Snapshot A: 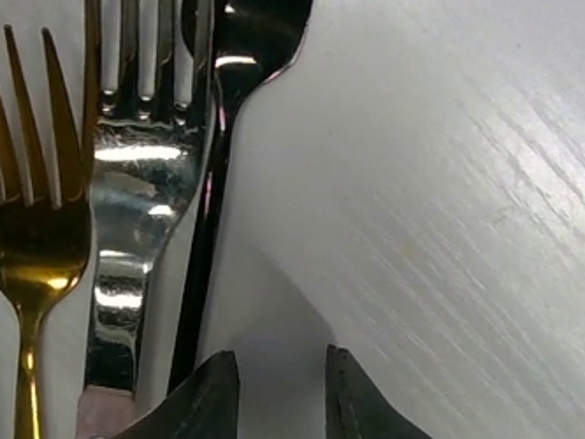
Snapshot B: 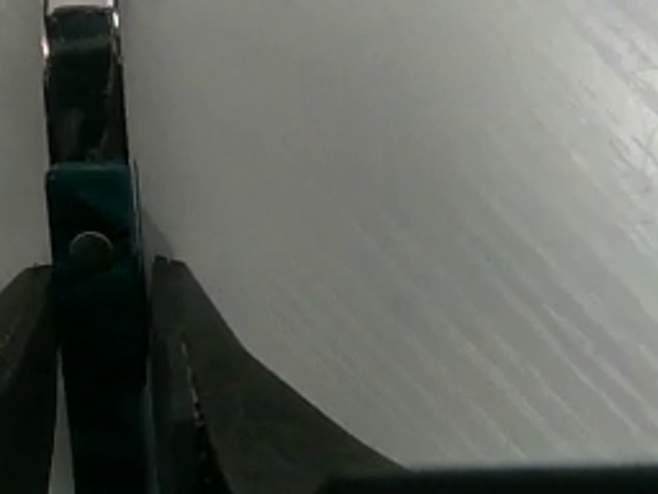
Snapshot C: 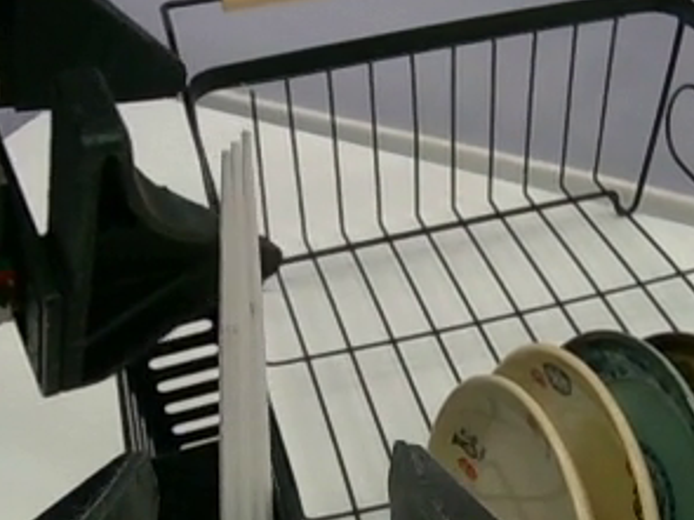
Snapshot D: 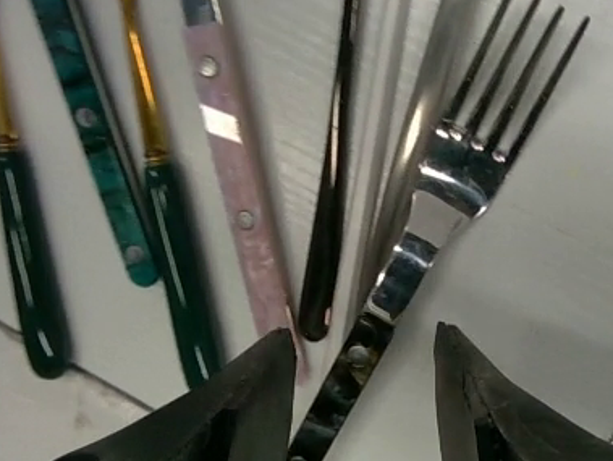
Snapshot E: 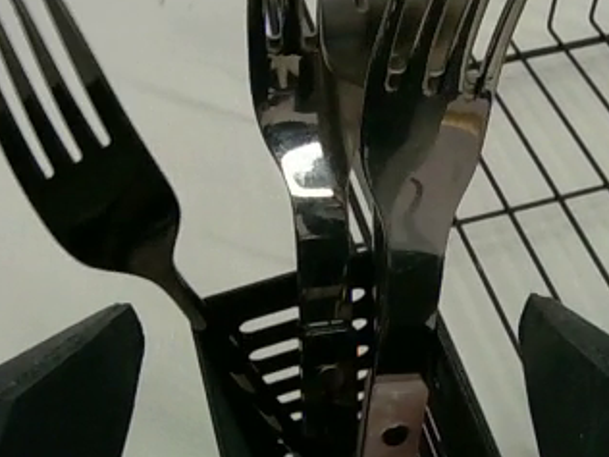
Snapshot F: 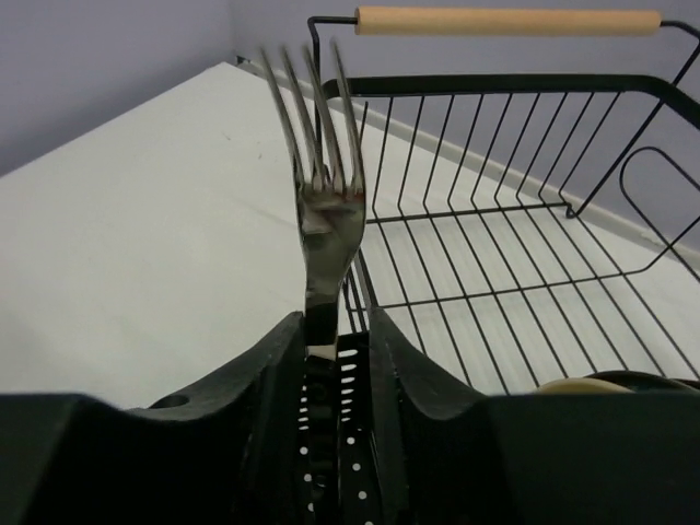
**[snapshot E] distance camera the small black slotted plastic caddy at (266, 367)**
17.6 centimetres.

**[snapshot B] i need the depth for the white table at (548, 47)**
14.1 centimetres.

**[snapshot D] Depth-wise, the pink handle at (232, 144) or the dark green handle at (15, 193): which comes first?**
The pink handle.

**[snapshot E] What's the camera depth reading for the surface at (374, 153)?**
12.6 centimetres.

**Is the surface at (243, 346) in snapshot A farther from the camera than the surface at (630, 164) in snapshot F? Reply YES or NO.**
NO.

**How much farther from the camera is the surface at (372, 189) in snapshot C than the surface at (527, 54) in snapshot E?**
28.1 centimetres.

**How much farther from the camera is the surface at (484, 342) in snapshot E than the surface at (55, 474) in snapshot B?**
17.0 centimetres.

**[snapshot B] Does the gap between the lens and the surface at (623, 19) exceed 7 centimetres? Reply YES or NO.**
YES.

